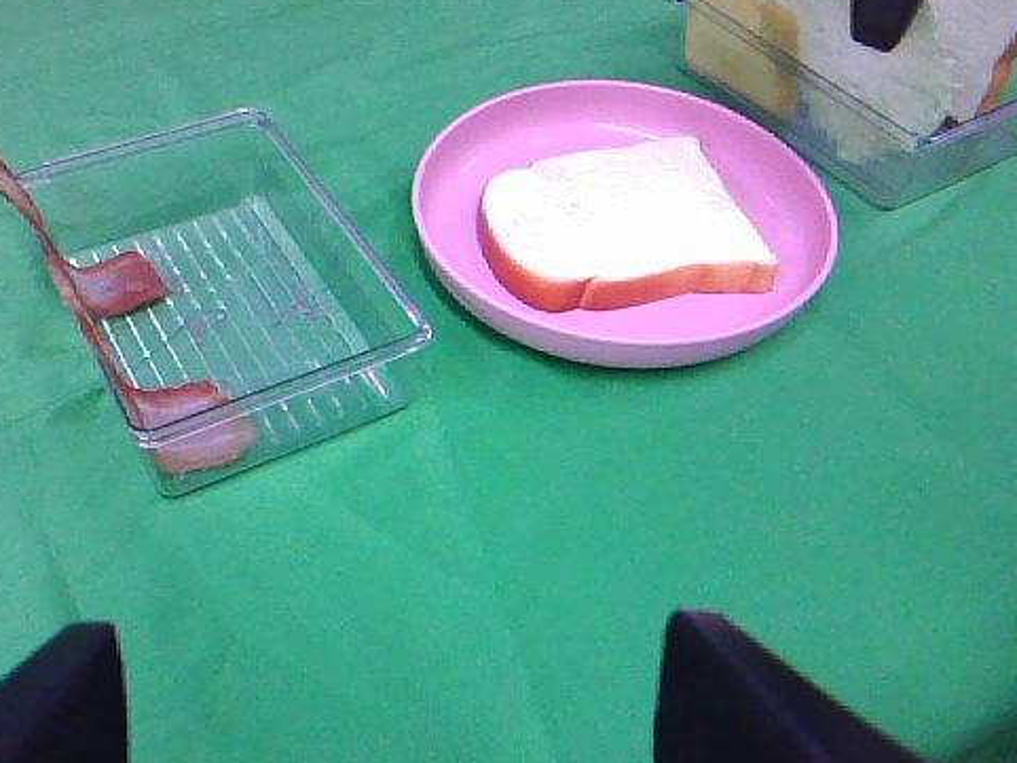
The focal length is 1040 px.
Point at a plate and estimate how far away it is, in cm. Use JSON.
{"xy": [533, 123], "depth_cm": 59.1}
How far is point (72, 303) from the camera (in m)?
0.449
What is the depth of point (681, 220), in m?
0.524
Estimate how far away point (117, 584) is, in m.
0.415
